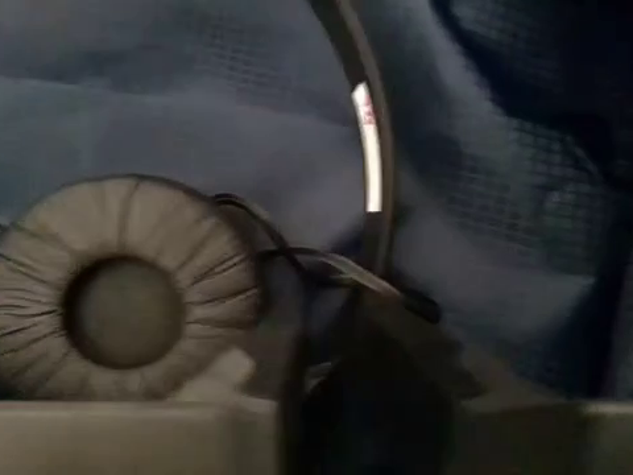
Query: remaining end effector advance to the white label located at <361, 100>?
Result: 1.3 inches.
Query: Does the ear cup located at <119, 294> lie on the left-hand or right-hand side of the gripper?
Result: Left.
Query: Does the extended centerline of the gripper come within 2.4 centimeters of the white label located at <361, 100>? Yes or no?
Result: No.
